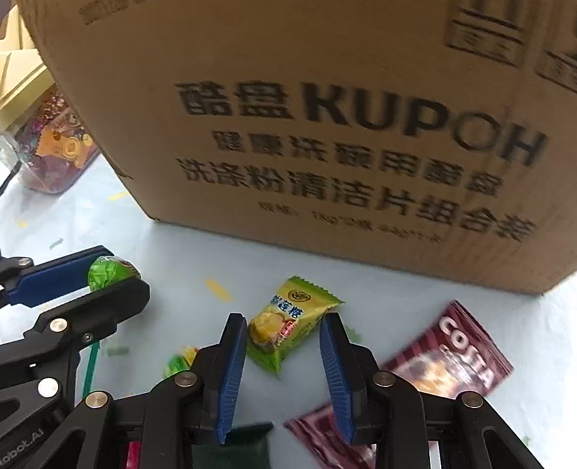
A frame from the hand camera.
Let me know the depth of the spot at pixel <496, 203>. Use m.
Approximately 0.077 m.

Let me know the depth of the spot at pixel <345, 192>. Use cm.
Approximately 9.8 cm.

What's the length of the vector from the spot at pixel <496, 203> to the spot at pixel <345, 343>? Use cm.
Best guess: 6.6 cm.

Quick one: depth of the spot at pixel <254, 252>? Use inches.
About 6.0 in.

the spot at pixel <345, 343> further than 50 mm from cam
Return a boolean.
true

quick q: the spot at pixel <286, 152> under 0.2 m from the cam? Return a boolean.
true

